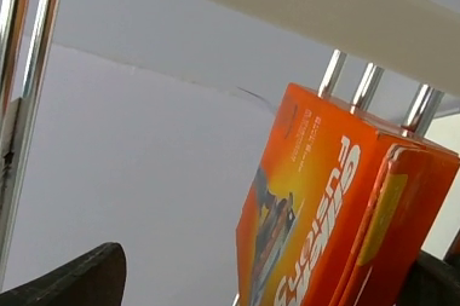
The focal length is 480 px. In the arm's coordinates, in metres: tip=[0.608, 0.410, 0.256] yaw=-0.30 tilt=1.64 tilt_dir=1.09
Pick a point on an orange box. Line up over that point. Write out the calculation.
Orange box: at (329, 157)
Going straight down, the gripper lands at: (292, 258)
Error right in the image ~ 0.032 m
Error up in the image ~ 0.013 m
Image right, in the arm's axes = (cos(yaw), sin(yaw)) = (cos(-0.30), sin(-0.30)) = (0.955, -0.296)
Image up, in the arm's axes = (-sin(yaw), cos(yaw)) = (0.296, 0.955)
Move = error right * image right + error up * image up = 0.032 * (0.955, -0.296) + 0.013 * (0.296, 0.955) = (0.034, 0.003) m
Target = tip + move = (0.608, 0.410) + (0.034, 0.003) = (0.642, 0.413) m
Distance to move = sqrt(0.034**2 + 0.003**2) = 0.034 m
Lined up to begin with (within 0.02 m)? 0.034 >= 0.02, so no
